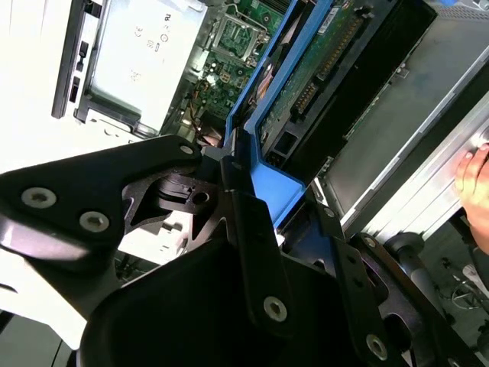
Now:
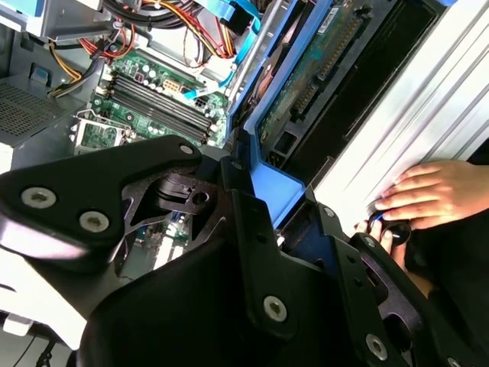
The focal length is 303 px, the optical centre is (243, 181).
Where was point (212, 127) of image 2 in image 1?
hidden
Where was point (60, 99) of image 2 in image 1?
out of view
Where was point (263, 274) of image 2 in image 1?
on the gripper
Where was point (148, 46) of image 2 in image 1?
out of view
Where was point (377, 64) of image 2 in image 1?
moved
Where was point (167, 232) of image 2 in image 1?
hidden
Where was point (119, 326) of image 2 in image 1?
on the gripper
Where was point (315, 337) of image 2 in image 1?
on the gripper
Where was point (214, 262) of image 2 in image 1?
on the gripper
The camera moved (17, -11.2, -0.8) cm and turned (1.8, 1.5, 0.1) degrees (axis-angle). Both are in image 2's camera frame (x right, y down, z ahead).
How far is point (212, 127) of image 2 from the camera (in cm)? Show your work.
Match in image 1: hidden, so can't triangulate
Depth by eye ~ 38.6 cm
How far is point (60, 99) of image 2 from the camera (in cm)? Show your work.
Match in image 1: out of view, so can't triangulate
Depth by eye ~ 37.5 cm
